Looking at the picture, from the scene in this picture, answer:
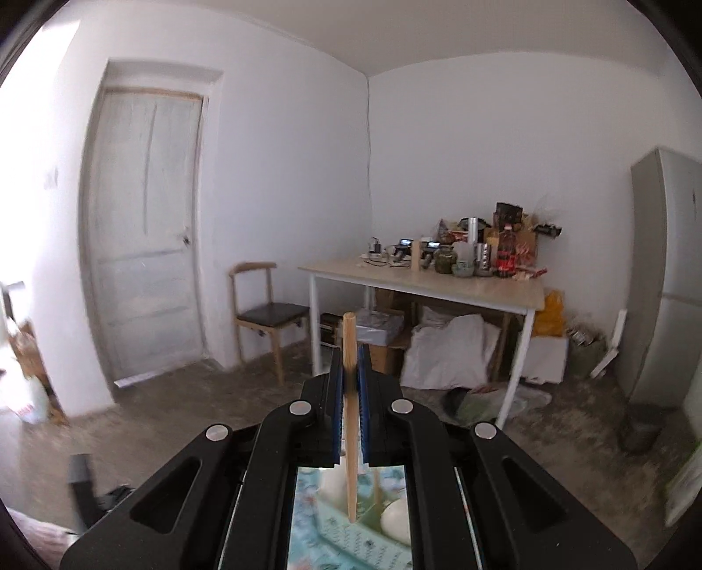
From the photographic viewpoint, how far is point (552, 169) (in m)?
1.474

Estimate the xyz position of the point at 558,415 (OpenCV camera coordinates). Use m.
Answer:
(1.193, 0.709, 1.056)

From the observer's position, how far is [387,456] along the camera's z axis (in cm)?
6.4

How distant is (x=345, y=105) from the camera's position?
2.211 m

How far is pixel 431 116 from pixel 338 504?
2694 millimetres

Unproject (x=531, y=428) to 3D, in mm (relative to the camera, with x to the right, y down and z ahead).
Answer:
(944, 714, 1016)

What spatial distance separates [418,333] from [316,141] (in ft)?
5.714

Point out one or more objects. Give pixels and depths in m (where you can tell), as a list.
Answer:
- wooden chair (267,316): 1.591 m
- white table (420,285): 1.066 m
- wooden chopstick (349,421)
- door (145,236): 1.345 m
- basket (351,526)
- grey fridge (667,272)

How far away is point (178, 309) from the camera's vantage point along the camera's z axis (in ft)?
5.219

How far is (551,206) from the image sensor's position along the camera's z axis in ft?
5.060

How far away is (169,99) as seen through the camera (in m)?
1.196

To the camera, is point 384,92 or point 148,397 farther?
point 384,92

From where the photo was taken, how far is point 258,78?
1510mm

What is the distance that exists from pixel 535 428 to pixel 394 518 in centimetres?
130.5

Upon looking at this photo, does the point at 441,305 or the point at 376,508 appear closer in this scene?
the point at 376,508

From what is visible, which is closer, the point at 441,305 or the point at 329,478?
the point at 329,478

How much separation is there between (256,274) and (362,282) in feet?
2.919

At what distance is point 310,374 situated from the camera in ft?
5.564
